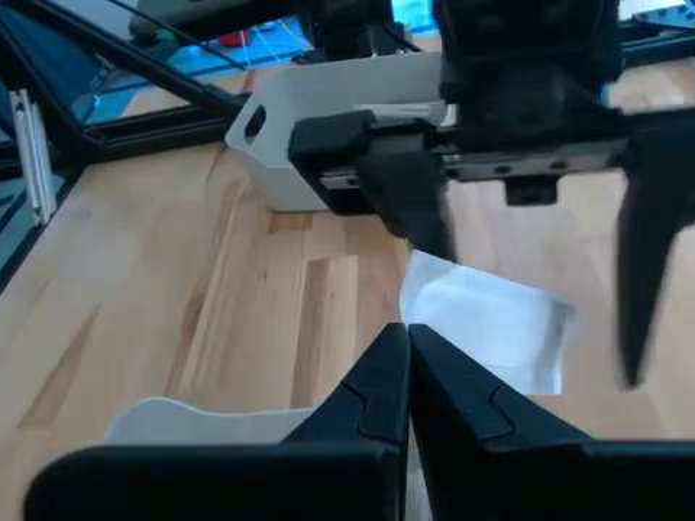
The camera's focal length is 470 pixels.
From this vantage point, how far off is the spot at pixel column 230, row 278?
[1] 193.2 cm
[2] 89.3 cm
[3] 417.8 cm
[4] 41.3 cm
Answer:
4
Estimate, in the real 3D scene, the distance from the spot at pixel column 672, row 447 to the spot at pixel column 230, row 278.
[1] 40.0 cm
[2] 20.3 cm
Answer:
1
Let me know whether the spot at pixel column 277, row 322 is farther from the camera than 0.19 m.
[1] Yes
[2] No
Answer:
1
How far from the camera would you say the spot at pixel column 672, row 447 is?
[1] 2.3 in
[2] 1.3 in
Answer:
2
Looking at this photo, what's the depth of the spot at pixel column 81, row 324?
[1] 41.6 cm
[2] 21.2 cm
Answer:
1
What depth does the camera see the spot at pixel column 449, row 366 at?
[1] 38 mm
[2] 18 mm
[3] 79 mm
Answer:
3
